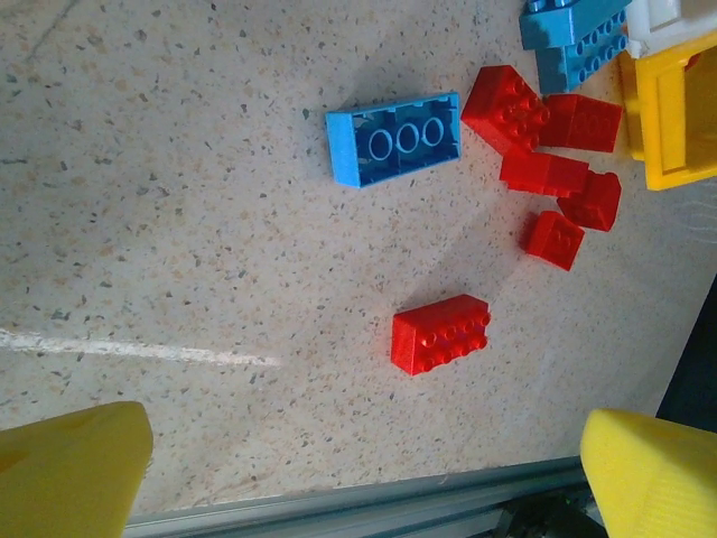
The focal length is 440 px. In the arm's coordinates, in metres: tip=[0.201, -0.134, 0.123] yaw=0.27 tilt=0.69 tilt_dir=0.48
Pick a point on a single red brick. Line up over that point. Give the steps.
Single red brick: at (440, 333)
Going straight down, the gripper lands at: (192, 280)
Offset right in the picture: about 0.126 m
Offset up in the picture: about -0.056 m
Picture right, in the arm's axes = (cos(yaw), sin(yaw)) = (cos(0.27), sin(0.27)) = (0.964, 0.267)
Picture up, in the arm's axes = (-sin(yaw), cos(yaw)) = (-0.267, 0.964)
Move = offset right * picture right + offset up * picture up = 0.126 * (0.964, 0.267) + (-0.056) * (-0.267, 0.964) = (0.136, -0.020) m
Target = tip + move = (0.201, -0.134) + (0.136, -0.020) = (0.337, -0.154) m
Distance to move = sqrt(0.136^2 + (-0.020)^2) = 0.137 m
Lined up before the move (within 0.02 m)? 0.137 >= 0.02, so no
